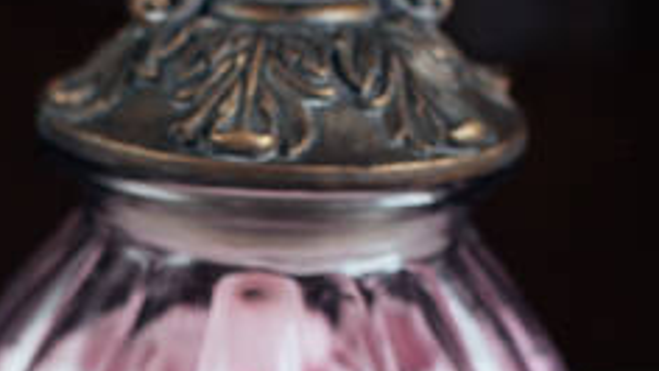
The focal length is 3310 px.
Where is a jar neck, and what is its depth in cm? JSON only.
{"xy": [283, 224], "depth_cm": 76.1}
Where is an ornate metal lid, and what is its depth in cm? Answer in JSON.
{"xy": [291, 1], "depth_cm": 77.2}
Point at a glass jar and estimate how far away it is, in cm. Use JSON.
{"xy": [269, 347], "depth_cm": 77.1}
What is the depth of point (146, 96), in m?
0.771
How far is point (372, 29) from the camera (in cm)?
77.7
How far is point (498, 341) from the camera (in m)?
0.802
